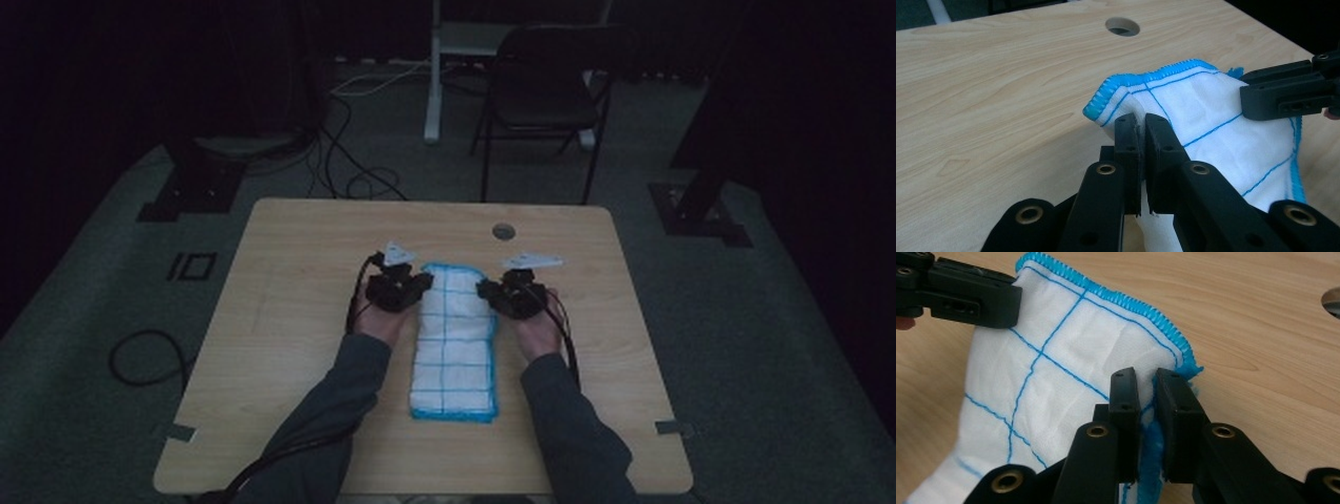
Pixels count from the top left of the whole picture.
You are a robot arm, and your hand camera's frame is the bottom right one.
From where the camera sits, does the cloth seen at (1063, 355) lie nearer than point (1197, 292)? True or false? true
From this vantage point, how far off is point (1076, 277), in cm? about 13.5 centimeters
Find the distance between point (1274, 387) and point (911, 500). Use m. about 0.254 meters
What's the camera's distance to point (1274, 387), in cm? about 18.3 centimeters
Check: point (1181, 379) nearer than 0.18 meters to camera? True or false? true
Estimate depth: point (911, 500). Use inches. about 6.7 inches
